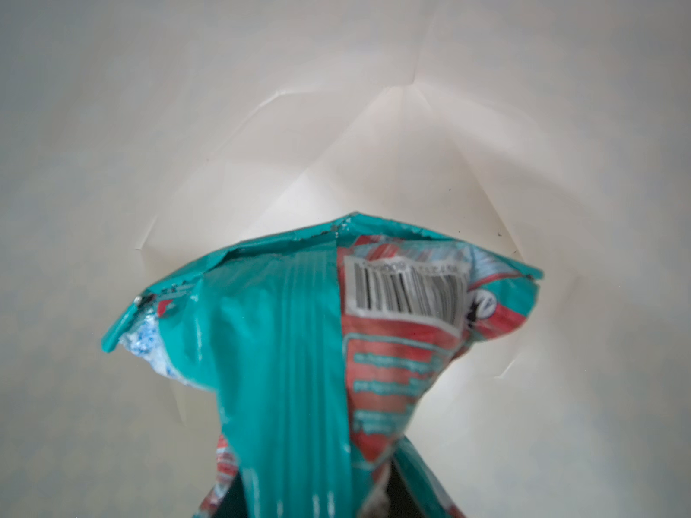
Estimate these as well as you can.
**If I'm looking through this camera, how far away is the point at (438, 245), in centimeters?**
The distance from the camera to the point at (438, 245) is 8 cm.

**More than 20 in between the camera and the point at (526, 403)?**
Nope.

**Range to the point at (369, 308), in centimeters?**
Looking through the camera, the point at (369, 308) is about 7 cm away.

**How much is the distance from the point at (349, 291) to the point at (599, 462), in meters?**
Measured point to point, the point at (349, 291) and the point at (599, 462) are 0.25 m apart.

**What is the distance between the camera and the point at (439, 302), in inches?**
Measured from the camera, the point at (439, 302) is 3 in away.

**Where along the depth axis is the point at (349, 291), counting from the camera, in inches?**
Measured from the camera, the point at (349, 291) is 3 in away.

